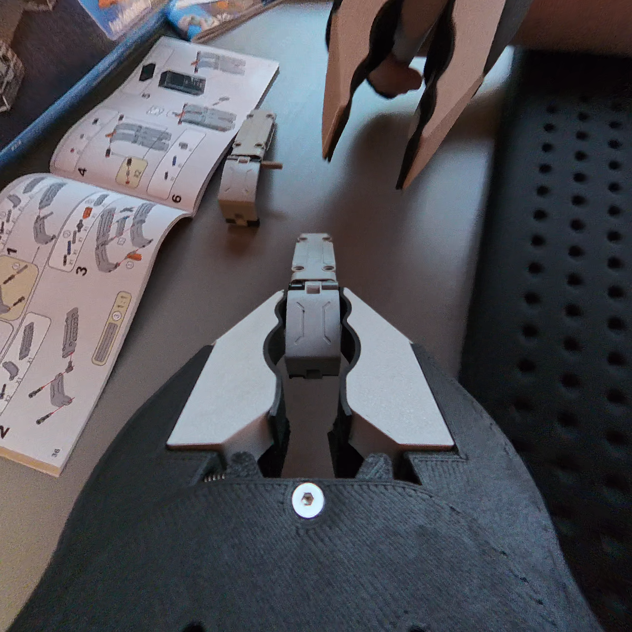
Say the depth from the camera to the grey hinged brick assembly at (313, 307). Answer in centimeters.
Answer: Somewhere near 12.0 centimeters.
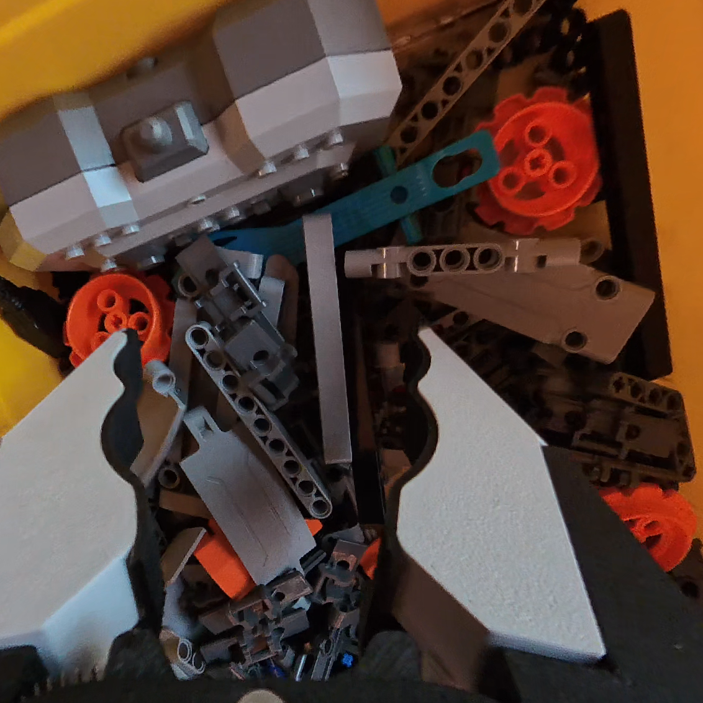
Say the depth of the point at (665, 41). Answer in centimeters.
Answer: Somewhere near 13.2 centimeters.
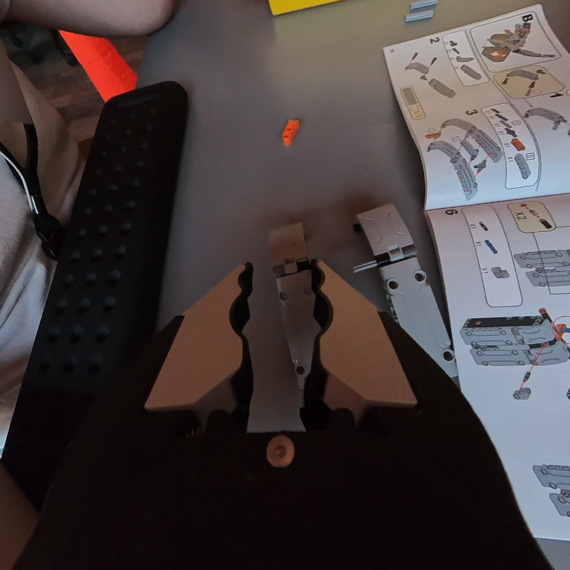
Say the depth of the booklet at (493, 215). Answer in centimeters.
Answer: Somewhere near 15.7 centimeters.
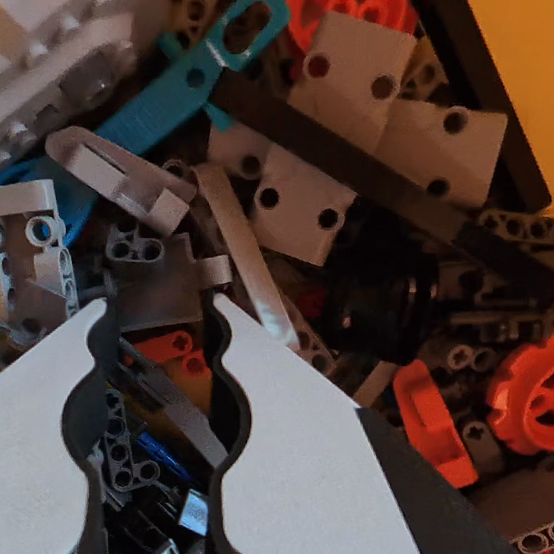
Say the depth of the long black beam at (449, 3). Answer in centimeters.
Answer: Somewhere near 15.7 centimeters.
